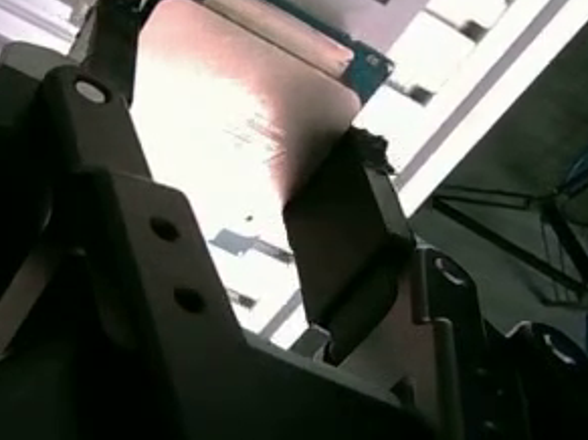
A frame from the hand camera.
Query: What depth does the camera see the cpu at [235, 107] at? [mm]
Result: 143 mm from the camera.
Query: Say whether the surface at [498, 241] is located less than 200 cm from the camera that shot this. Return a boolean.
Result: true
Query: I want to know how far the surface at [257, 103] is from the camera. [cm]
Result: I'd estimate 14 cm.
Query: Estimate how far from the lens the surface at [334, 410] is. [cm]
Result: The depth is 9 cm.
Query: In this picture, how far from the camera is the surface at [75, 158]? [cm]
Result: It's 9 cm away.
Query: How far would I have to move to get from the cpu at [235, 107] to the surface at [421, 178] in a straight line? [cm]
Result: Roughly 30 cm in a straight line.
